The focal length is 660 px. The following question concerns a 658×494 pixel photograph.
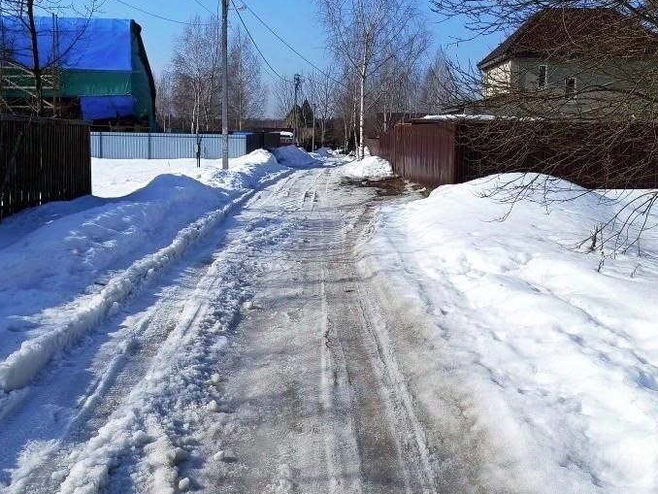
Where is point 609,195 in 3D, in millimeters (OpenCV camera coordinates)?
(6531, -1201, 15194)

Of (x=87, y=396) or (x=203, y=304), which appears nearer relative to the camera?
(x=87, y=396)

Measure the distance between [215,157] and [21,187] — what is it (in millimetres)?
25225

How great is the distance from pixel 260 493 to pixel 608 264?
18.6 ft

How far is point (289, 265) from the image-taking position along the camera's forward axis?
8805mm

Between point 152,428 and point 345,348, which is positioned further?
point 345,348

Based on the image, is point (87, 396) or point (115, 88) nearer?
point (87, 396)

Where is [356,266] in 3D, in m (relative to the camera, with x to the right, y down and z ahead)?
(0.37, 0.25, 8.84)

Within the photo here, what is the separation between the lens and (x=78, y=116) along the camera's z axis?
34275 millimetres

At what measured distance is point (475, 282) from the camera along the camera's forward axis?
7245 mm

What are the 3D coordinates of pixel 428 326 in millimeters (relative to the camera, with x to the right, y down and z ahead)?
(900, 713, 6009)

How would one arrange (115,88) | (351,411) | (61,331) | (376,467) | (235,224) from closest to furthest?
1. (376,467)
2. (351,411)
3. (61,331)
4. (235,224)
5. (115,88)

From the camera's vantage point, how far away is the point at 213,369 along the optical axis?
495cm

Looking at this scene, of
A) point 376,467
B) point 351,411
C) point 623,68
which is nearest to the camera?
point 376,467

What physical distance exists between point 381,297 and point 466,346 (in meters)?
1.89

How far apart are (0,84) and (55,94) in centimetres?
240

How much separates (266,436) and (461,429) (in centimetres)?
118

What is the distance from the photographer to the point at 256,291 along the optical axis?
730cm

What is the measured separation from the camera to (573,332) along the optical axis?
5.40 metres

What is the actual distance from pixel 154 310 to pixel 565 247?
5232 millimetres

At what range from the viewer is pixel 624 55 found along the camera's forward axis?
6336 mm

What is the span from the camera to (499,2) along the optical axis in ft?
21.4

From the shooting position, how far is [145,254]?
28.7 feet
